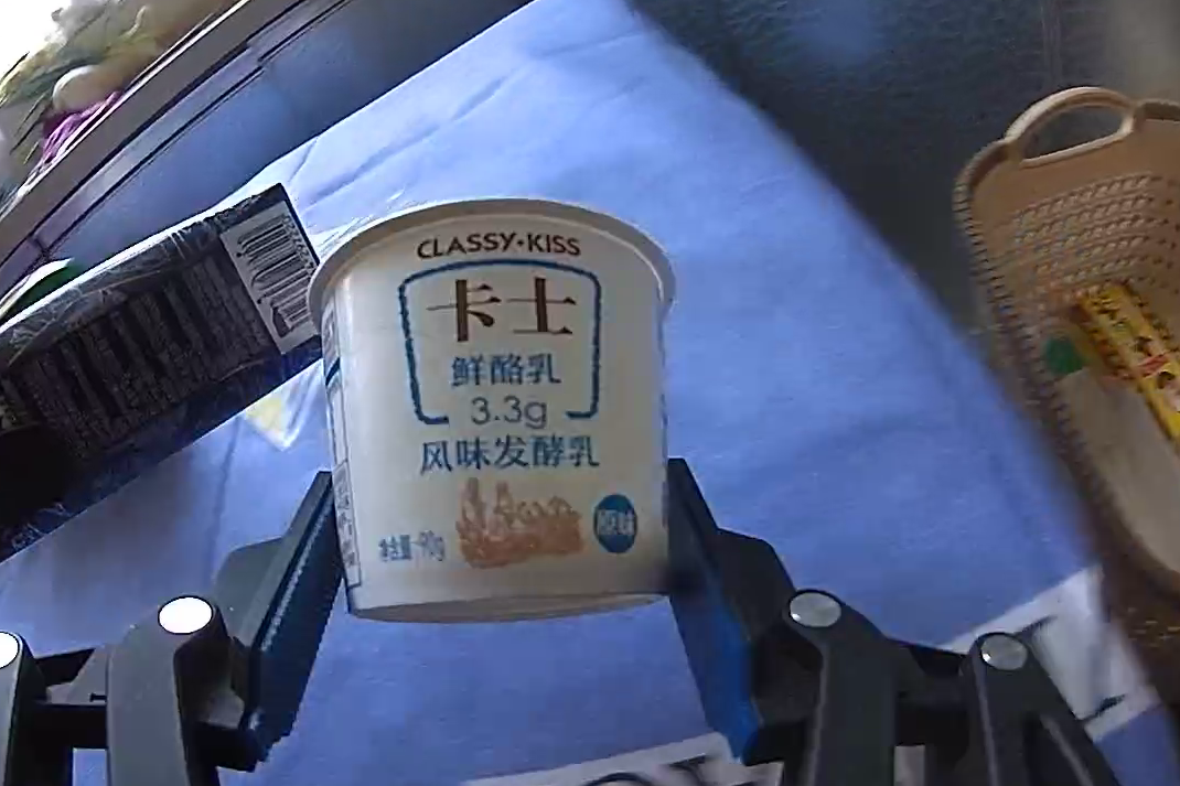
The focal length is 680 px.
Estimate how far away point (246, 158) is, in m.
0.834
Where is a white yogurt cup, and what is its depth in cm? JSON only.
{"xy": [490, 337], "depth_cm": 9.1}
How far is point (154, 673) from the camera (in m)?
0.063
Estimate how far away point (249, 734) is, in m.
0.061
